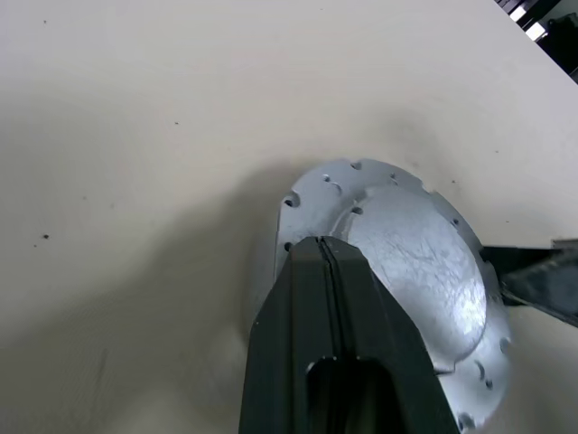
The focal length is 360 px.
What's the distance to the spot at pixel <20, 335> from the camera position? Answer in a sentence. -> The distance from the camera to the spot at pixel <20, 335> is 9 centimeters.
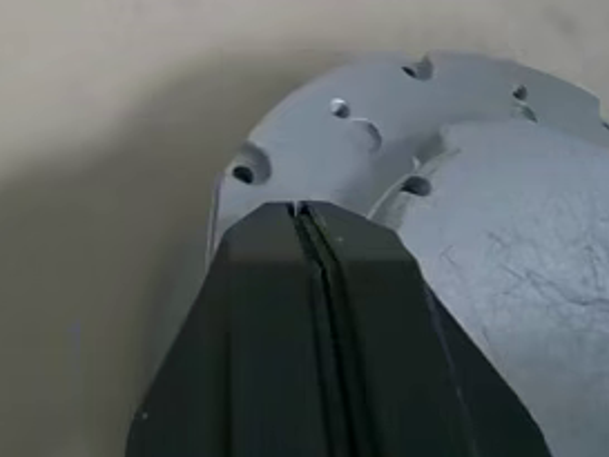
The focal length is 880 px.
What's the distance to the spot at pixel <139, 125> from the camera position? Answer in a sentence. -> The distance from the camera to the spot at pixel <139, 125> is 13 centimeters.
